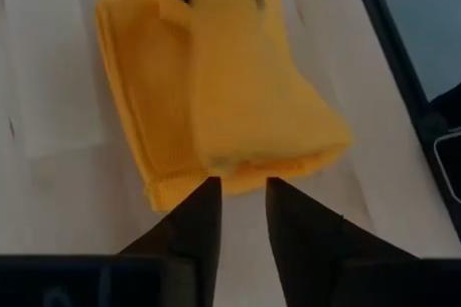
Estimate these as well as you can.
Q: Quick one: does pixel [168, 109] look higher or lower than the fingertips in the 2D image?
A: Higher.
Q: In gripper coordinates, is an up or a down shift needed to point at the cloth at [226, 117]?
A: Up.
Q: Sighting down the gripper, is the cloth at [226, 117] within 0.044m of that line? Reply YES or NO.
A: YES.
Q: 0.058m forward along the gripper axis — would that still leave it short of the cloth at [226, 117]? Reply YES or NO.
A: NO.
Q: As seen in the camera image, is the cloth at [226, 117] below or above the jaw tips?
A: Above.
